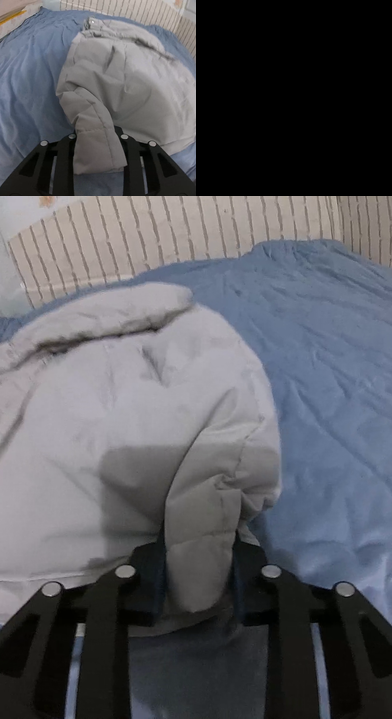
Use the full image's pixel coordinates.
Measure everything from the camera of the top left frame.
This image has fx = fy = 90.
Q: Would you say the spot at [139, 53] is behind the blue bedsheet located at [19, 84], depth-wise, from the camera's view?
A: Yes
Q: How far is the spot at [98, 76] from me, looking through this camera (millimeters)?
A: About 141 mm
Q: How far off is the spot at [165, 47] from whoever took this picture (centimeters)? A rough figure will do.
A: About 57 cm
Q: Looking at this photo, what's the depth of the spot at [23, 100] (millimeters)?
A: About 181 mm
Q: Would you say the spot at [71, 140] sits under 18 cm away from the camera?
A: Yes
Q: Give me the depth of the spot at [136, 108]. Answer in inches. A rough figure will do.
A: About 5 in
